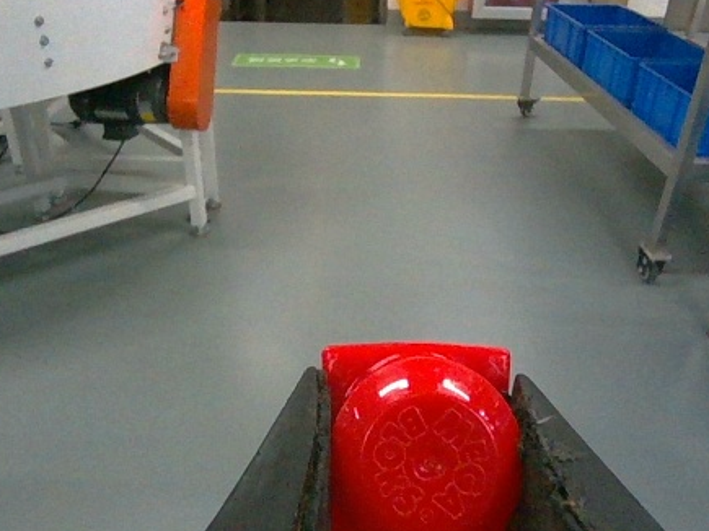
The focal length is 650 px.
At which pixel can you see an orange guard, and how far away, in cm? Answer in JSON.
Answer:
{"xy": [196, 44], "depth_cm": 178.6}

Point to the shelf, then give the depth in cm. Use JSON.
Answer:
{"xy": [698, 95], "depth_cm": 173.0}

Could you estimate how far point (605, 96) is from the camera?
7.599ft

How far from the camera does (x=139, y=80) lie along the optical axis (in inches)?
70.80

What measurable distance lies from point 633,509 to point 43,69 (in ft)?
5.402

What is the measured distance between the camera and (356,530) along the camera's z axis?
87 mm

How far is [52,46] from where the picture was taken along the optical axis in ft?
4.803

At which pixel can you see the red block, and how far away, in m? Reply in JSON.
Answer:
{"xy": [422, 456], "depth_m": 0.084}

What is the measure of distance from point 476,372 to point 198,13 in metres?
1.882

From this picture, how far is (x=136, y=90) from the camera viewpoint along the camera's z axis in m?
1.801

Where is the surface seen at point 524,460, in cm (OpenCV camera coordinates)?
(2.2, 2.5, 8.4)

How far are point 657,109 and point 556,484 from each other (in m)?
2.204

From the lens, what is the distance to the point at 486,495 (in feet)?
0.273

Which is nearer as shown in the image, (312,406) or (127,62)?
(312,406)

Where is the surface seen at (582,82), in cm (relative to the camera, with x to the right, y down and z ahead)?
(87.4, -70.5, 250.8)

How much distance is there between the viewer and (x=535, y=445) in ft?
0.260

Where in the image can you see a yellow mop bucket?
(431, 4)

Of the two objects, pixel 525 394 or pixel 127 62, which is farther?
pixel 127 62

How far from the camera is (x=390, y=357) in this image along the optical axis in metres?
0.093
